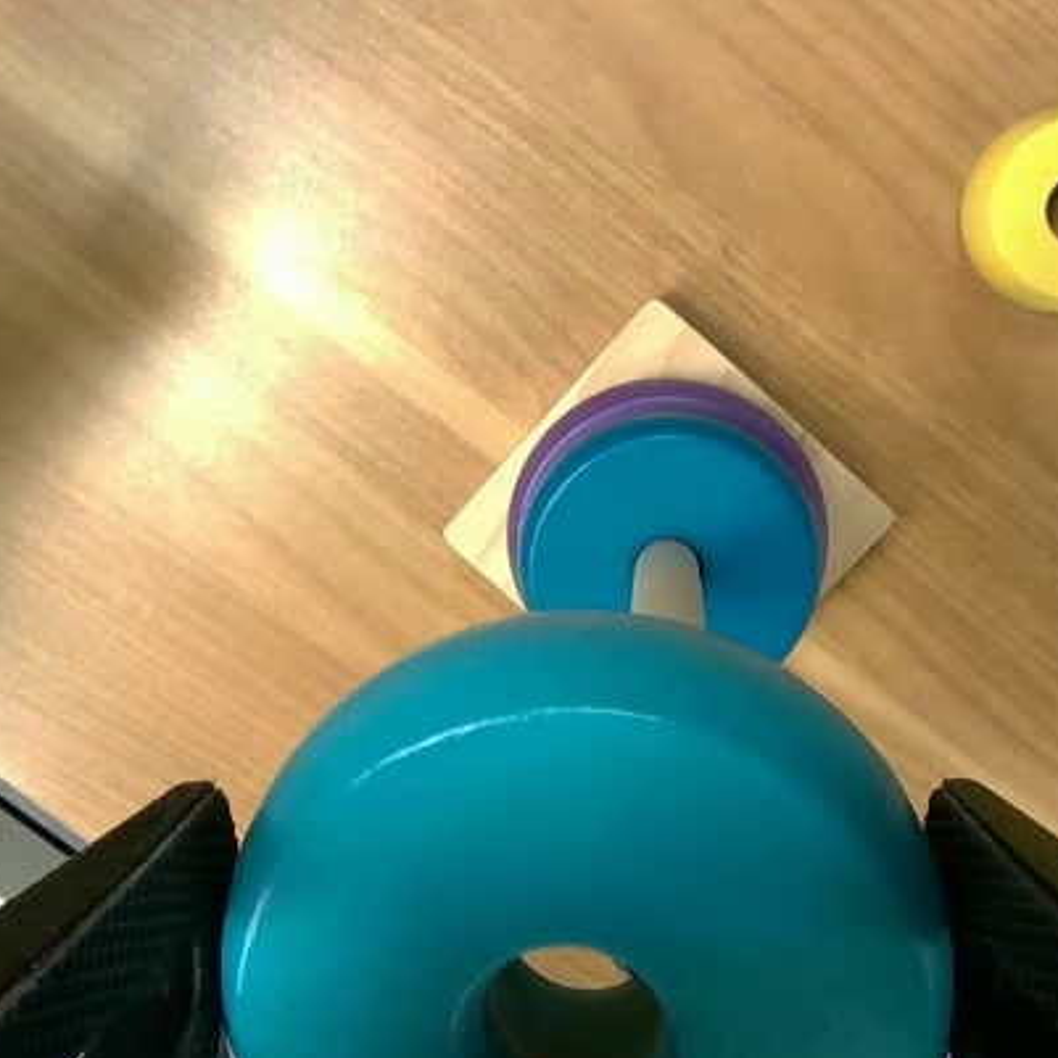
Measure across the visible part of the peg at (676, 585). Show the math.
Actual size ≈ 1.3 cm
Endpoints: (634, 585), (700, 585)
Size in the image = 700 - 634 = 66 px
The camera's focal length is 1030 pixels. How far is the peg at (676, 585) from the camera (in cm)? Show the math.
Depth = focal length × actual size / size in the image = 1030 × 1.3 / 66 = 20.3 cm
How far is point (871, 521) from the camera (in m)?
0.260
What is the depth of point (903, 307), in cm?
26.9
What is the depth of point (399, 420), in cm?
28.3
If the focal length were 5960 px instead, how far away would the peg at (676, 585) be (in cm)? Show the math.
Depth = focal length × actual size / size in the image = 5960 × 1.3 / 66 = 117.4 cm
